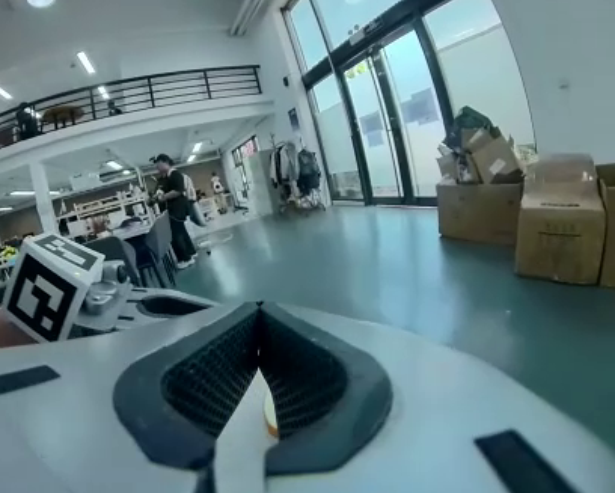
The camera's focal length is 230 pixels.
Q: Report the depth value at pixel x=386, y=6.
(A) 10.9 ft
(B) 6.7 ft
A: B
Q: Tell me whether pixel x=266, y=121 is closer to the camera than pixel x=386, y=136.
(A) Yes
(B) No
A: B
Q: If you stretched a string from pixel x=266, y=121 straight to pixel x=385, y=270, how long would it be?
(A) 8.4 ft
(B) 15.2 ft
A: B
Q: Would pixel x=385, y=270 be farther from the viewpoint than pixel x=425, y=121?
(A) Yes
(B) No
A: B
